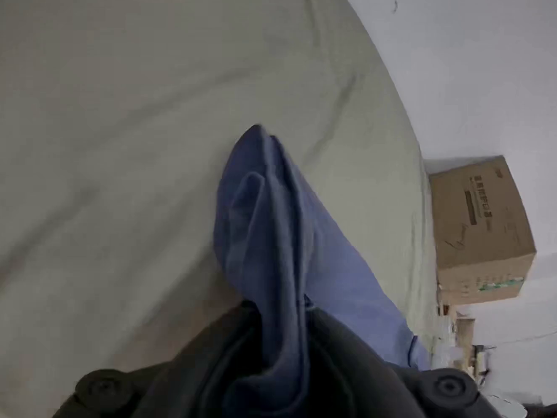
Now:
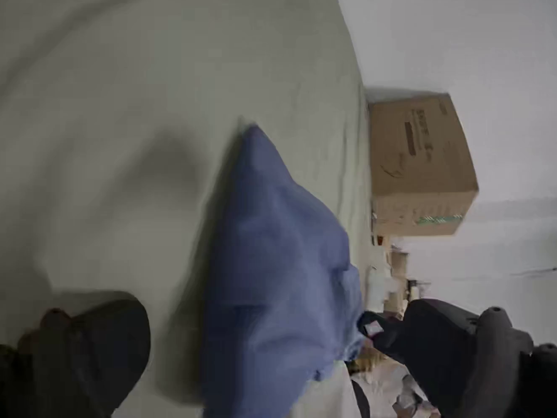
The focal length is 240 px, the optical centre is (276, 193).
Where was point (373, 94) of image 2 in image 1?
[433, 166]
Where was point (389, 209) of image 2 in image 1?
[455, 280]
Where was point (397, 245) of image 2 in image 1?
[463, 312]
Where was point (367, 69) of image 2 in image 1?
[425, 140]
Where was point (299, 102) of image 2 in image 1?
[382, 227]
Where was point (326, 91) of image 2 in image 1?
[398, 200]
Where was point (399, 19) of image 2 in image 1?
[450, 93]
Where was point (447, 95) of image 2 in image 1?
[501, 157]
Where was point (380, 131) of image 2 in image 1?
[442, 204]
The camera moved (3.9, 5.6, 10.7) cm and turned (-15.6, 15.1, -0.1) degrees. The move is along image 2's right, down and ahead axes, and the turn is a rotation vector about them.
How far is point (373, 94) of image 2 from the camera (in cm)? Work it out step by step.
In image 1: (433, 166)
Lens distortion: too large to triangulate
Depth: about 119.0 cm
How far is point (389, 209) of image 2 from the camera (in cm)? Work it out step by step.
In image 1: (455, 280)
Lens distortion: too large to triangulate
Depth: about 104.9 cm
